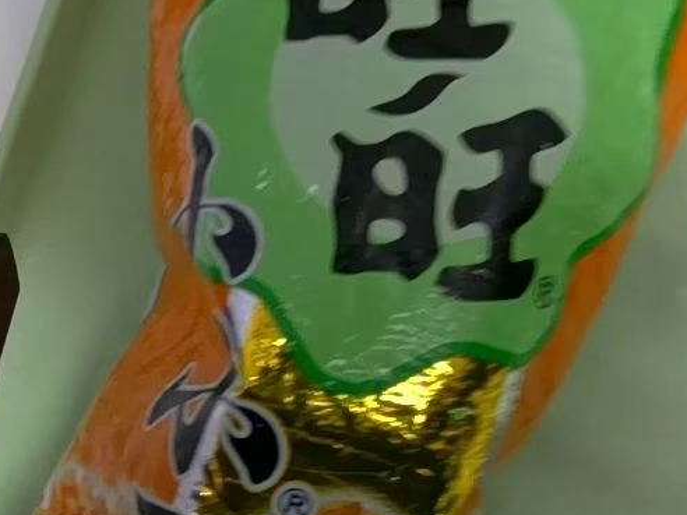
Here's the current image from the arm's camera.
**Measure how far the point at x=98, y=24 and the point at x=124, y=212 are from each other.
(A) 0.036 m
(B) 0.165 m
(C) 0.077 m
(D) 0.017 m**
A

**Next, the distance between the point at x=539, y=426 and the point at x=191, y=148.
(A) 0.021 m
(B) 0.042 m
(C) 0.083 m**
C

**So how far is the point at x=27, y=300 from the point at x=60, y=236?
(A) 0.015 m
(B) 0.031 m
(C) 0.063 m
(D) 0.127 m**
A

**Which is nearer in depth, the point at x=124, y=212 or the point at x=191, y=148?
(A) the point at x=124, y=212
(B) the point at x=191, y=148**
B

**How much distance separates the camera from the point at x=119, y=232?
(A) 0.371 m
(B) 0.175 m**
B

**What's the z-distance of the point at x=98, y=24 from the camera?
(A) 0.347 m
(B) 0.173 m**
B

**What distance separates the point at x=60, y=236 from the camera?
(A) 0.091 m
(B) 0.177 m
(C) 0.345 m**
B

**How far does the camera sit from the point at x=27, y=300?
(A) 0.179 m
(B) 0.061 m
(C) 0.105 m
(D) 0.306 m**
A

